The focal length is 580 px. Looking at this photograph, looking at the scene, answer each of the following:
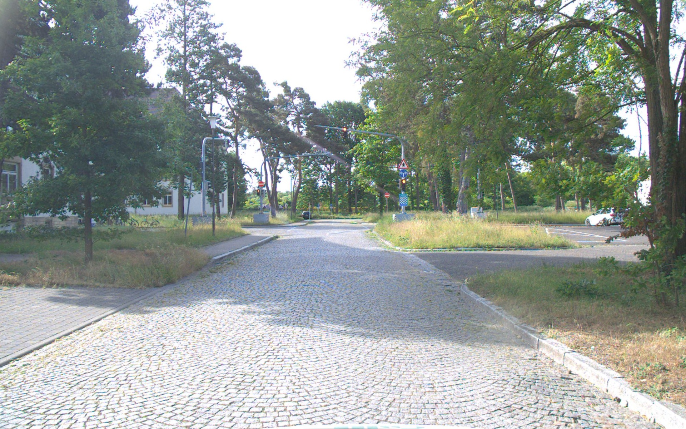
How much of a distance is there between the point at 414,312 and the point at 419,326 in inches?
45.5

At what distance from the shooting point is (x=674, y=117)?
1044 cm

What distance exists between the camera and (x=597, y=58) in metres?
6.95

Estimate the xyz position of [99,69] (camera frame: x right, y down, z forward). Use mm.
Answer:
(-6275, -3400, 14511)

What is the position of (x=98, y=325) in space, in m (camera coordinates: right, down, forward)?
(-3.74, 1.63, 8.62)

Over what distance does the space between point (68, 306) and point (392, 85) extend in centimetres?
807

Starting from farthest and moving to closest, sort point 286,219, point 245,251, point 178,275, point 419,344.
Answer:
point 286,219
point 245,251
point 178,275
point 419,344

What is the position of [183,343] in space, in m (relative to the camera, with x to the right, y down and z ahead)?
(-1.96, 1.50, 6.83)

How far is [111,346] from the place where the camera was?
6881 mm

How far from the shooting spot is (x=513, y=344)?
6.99m

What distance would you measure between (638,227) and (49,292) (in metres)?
10.8

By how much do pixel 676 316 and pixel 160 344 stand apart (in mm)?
6365

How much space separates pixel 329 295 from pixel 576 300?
4230 mm

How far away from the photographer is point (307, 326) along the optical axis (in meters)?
7.58

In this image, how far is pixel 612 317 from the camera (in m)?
7.18

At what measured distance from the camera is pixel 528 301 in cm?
852

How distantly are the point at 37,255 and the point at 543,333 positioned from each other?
14.4m

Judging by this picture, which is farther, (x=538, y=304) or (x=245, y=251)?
(x=245, y=251)

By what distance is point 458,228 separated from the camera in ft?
84.8

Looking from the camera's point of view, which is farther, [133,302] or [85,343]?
[133,302]

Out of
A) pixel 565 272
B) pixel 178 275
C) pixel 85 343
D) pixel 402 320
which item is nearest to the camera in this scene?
pixel 85 343

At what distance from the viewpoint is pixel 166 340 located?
7.06 m
